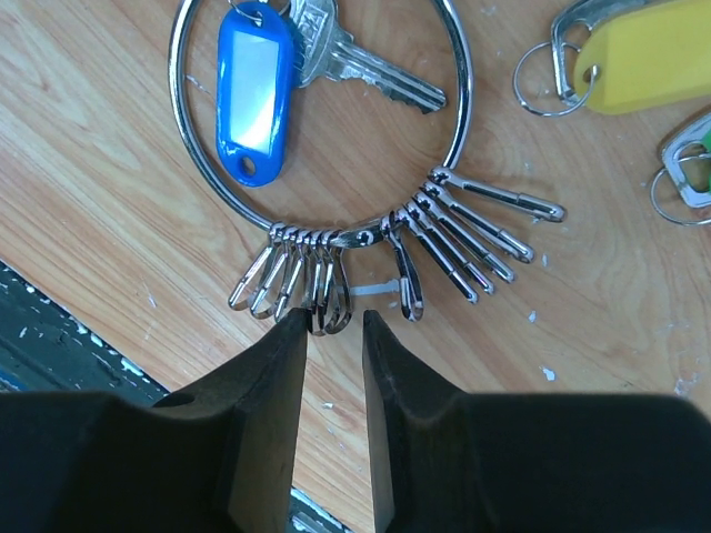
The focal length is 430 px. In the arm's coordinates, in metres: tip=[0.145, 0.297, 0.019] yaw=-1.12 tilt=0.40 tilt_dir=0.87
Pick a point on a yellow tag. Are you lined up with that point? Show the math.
Yellow tag: pixel (650, 52)
Going straight down, the gripper lands at: (334, 317)
Offset right in the picture ≈ 0.074 m
Offset up in the picture ≈ 0.084 m
Picture right, in the arm's axes = (cos(yaw), sin(yaw)) = (cos(-1.12), sin(-1.12)) = (0.436, -0.900)
Picture up, in the arm's axes = (-sin(yaw), cos(yaw)) = (0.900, 0.436)
Move = offset right * picture right + offset up * picture up = 0.074 * (0.436, -0.900) + 0.084 * (0.900, 0.436) = (0.108, -0.030) m
Target = tip + move = (0.145, 0.297) + (0.108, -0.030) = (0.253, 0.267) m
Length of the move = sqrt(0.108^2 + (-0.030)^2) = 0.112 m
Lined up (within 0.02 m)? 0.112 >= 0.02, so no
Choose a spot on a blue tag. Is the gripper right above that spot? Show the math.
Blue tag: pixel (256, 47)
Going straight down, the gripper lands at: (334, 317)
Offset right in the picture ≈ -0.018 m
Offset up in the picture ≈ 0.084 m
Picture right, in the arm's axes = (cos(yaw), sin(yaw)) = (cos(-1.12), sin(-1.12)) = (0.436, -0.900)
Picture up, in the arm's axes = (-sin(yaw), cos(yaw)) = (0.900, 0.436)
Move = offset right * picture right + offset up * picture up = -0.018 * (0.436, -0.900) + 0.084 * (0.900, 0.436) = (0.068, 0.053) m
Target = tip + move = (0.145, 0.297) + (0.068, 0.053) = (0.213, 0.350) m
Length of the move = sqrt(0.068^2 + 0.053^2) = 0.086 m
Lined up (within 0.02 m)? 0.086 >= 0.02, so no
